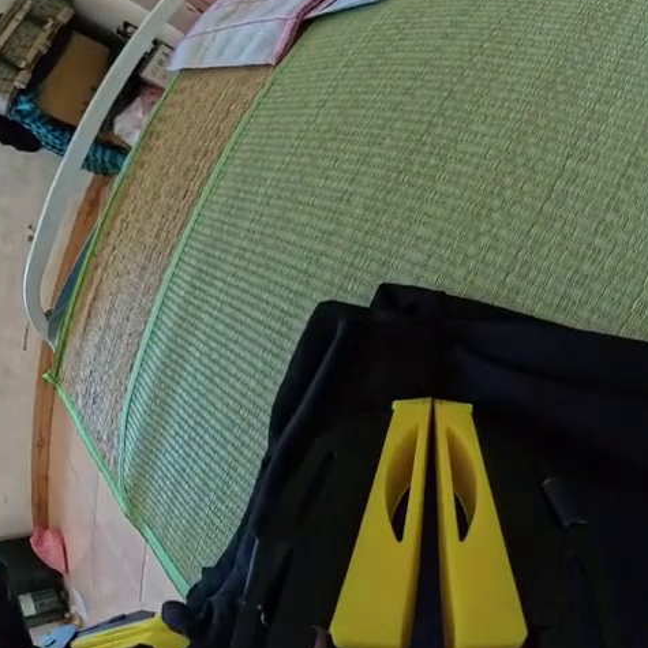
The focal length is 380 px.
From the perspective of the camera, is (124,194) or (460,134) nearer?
(460,134)

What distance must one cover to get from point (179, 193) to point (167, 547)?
17.07 inches

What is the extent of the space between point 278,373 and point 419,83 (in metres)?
0.270

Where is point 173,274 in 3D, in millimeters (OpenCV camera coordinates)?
(-180, -63, 458)

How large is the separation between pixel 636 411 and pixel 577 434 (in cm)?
3.3

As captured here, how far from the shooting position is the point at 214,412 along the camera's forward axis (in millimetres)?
359

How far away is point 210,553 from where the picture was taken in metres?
0.329

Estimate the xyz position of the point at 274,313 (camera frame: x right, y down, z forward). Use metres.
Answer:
(-0.042, -0.010, 0.333)

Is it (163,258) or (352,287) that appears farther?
(163,258)

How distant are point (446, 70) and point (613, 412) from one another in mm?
298

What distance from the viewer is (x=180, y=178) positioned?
1.692 ft

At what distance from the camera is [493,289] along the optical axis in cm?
22.1

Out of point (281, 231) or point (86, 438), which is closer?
point (281, 231)

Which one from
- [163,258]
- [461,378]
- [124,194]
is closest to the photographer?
[461,378]

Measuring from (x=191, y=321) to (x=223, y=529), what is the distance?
0.213 metres

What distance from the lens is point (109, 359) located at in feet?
1.770

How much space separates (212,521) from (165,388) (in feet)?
0.516

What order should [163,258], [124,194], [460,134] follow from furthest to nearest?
[124,194], [163,258], [460,134]

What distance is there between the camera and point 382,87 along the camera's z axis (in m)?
0.323

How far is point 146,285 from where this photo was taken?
503 millimetres

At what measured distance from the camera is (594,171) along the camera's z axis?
0.644ft

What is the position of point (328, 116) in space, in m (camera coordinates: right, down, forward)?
(-0.006, -0.200, 0.356)

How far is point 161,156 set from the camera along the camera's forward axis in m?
0.581
